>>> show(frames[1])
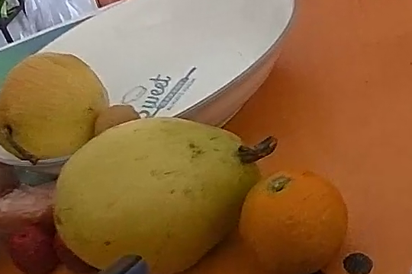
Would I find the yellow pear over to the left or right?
left
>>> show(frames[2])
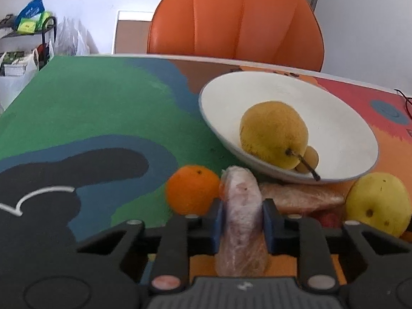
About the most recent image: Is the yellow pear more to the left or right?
right
